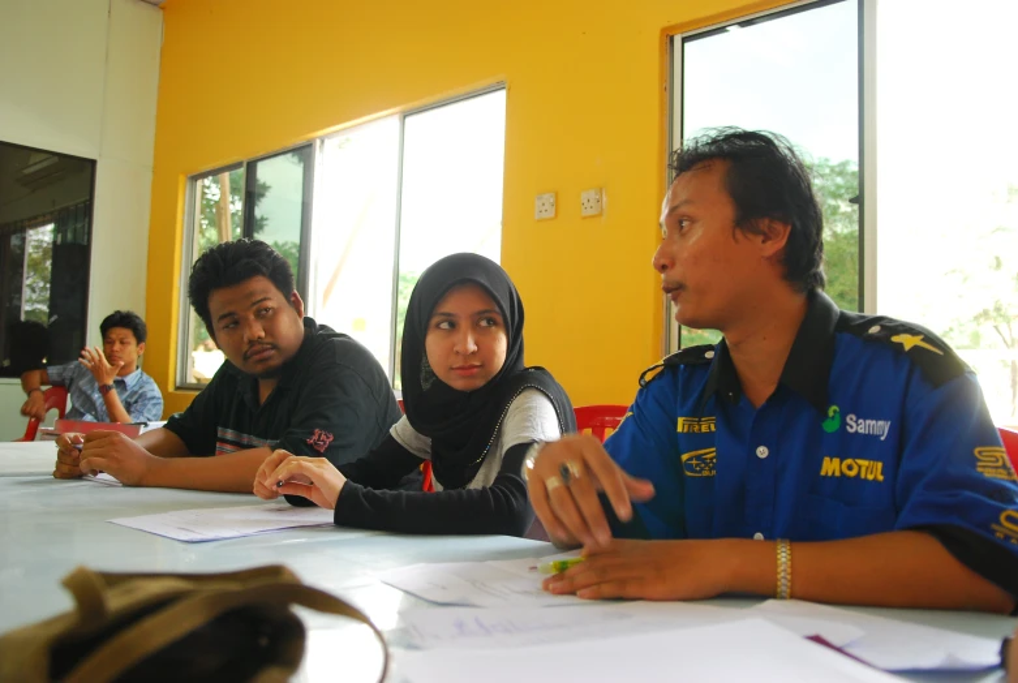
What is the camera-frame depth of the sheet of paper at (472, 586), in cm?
84.6
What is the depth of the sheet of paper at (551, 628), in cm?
70.3
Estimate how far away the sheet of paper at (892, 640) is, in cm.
65.6
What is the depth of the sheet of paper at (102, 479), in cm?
183.8
